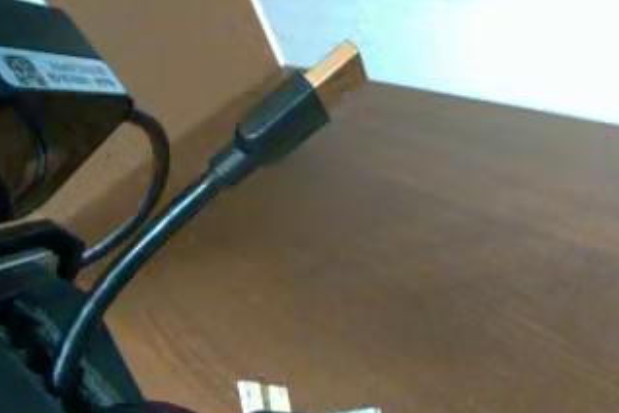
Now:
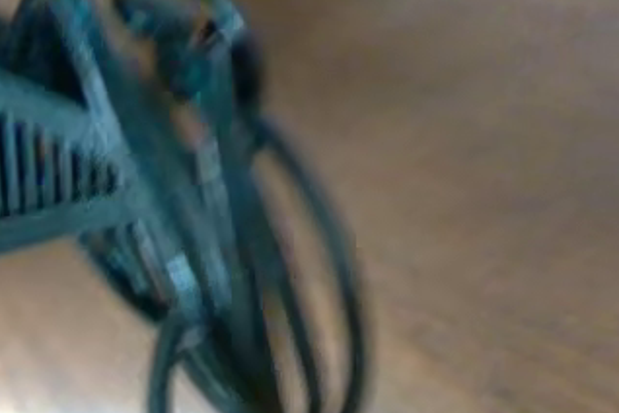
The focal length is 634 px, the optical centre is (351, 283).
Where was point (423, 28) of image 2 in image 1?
[413, 243]
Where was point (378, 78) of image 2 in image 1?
[366, 279]
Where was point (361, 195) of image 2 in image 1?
[336, 390]
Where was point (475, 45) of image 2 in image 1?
[461, 272]
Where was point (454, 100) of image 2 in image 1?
[436, 318]
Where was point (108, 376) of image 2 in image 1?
out of view
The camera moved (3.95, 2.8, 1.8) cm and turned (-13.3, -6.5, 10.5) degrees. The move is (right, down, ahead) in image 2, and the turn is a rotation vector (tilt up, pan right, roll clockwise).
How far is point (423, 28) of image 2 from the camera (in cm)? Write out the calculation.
In image 1: (413, 243)
Lens distortion: small
Without the rotation = (413, 243) rotated by (13.3, 6.5, -10.5) degrees = (468, 70)
Parallax in x = 468 - 423 = 45 px
Pixels from centre = 468 - 351 = 117 px
Depth = (focal length * move right - pixels from centre * move ahead) / parallax = (634 * 3.95 - 117 * 1.8) / 45 = (2504.3 - 210.6) / 45 = 2293.7 / 45 = 51.0 cm
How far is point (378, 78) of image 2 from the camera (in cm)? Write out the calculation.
In image 1: (366, 279)
Lens distortion: small
Without the rotation = (366, 279) rotated by (13.3, 6.5, -10.5) degrees = (425, 119)
Parallax in x = 425 - 378 = 47 px
Pixels from centre = 425 - 351 = 74 px
Depth = (focal length * move right - pixels from centre * move ahead) / parallax = (634 * 3.95 - 74 * 1.8) / 47 = (2504.3 - 133.2) / 47 = 2371.1 / 47 = 50.4 cm
